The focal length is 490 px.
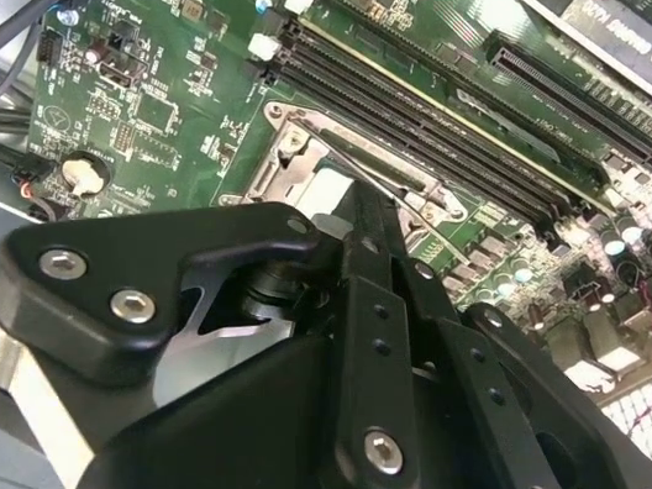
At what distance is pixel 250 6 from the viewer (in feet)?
0.595

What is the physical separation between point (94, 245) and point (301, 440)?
0.044m

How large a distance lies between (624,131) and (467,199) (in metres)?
0.068

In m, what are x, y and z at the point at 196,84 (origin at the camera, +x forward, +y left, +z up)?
(0.205, 0.054, 0.067)

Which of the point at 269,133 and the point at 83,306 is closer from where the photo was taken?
the point at 83,306

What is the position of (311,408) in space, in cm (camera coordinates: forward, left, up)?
(7.4, 0.2, -2.5)

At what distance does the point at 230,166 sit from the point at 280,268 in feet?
0.441

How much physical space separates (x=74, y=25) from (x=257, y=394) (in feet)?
0.621

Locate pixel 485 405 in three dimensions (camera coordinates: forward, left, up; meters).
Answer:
(0.079, -0.026, -0.026)

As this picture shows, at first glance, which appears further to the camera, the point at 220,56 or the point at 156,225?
the point at 220,56

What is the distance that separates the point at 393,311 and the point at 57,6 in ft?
0.613

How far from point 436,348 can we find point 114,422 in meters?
0.059

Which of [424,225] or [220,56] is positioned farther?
[424,225]

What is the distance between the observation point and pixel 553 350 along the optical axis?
0.856 ft

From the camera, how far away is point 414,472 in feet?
0.207

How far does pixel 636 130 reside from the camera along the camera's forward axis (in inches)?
7.38

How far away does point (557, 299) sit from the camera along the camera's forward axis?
0.840 feet

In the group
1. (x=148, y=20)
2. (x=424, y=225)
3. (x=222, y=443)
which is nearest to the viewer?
(x=222, y=443)

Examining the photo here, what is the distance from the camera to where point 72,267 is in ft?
0.236

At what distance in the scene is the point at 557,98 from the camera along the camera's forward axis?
0.583 feet

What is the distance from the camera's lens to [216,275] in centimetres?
9.4

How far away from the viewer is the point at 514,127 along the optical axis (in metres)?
0.181

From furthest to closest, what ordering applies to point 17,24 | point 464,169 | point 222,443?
point 464,169 > point 17,24 > point 222,443
